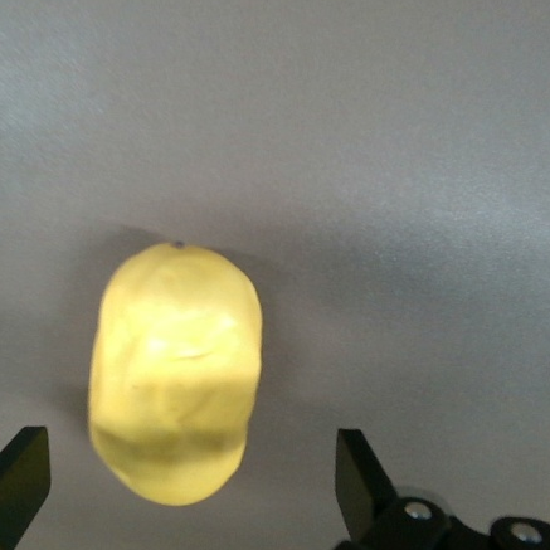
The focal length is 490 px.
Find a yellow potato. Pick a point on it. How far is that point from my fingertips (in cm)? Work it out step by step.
Where the fingertips would meet: at (193, 460), depth ≈ 16.4 cm
Yellow potato: at (174, 378), depth ≈ 13.8 cm
Forward = object depth − fingertip depth = 13.8 − 16.4 = -2.6 cm
Right of the fingertips ≈ -0.4 cm
Down from the fingertips ≈ -3.3 cm
Straight-line distance = √(forward² + right² + down²) = √((-2.6)² + (-0.4)² + (-3.3)²) = 4.2 cm
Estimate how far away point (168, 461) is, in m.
0.14
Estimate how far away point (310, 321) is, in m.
0.19
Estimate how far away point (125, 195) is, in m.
0.18
